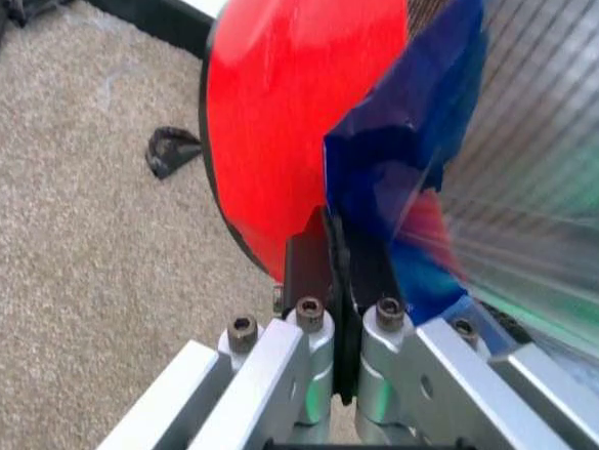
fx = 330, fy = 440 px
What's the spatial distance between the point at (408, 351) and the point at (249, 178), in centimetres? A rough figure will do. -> approx 11 centimetres
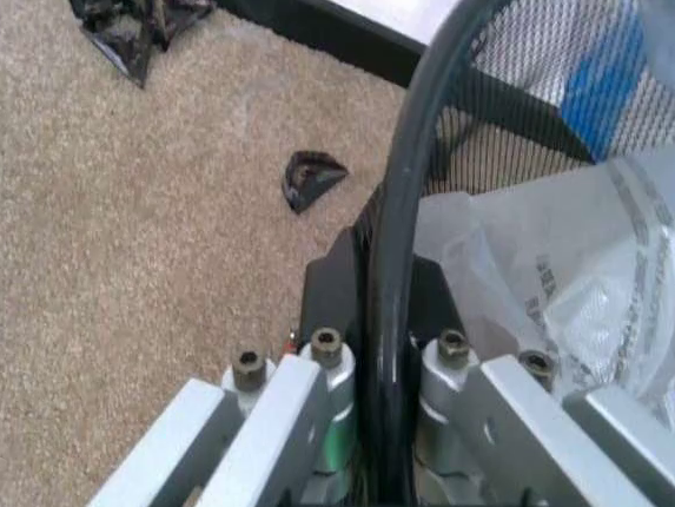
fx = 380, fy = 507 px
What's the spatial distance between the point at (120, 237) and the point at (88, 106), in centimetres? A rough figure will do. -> approx 10 centimetres
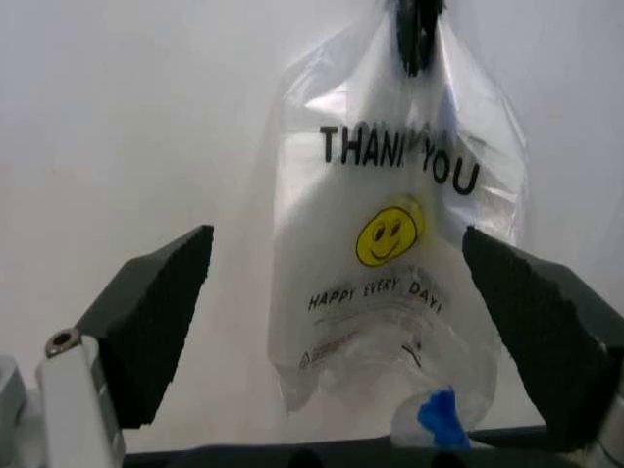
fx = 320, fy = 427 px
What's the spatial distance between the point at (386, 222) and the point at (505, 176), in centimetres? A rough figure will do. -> approx 13 centimetres
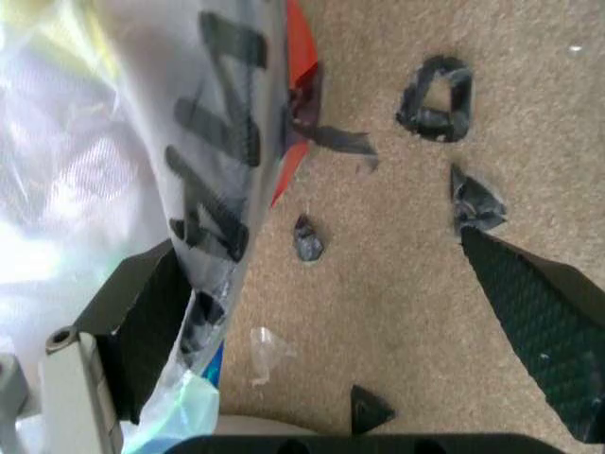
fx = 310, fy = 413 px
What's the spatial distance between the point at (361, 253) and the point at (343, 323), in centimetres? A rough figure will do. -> approx 7 centimetres
